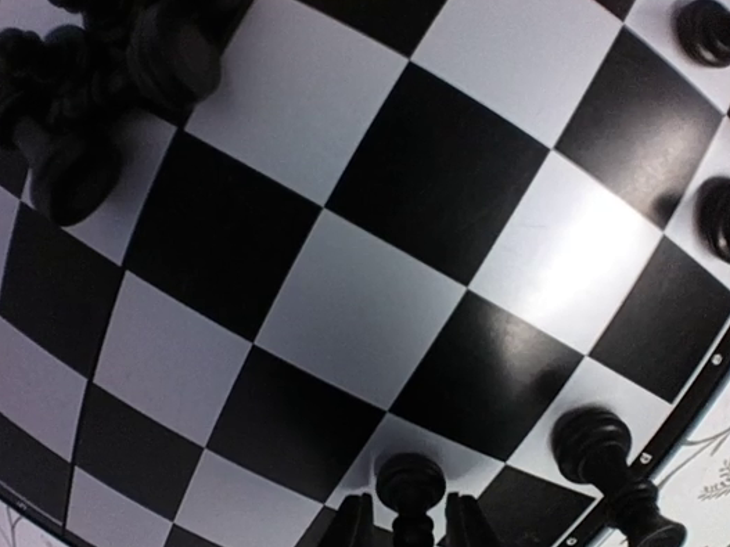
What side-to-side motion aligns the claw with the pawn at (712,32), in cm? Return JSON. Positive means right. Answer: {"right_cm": 6.1}
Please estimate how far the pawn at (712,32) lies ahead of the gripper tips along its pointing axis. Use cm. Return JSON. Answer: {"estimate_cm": 2.5}
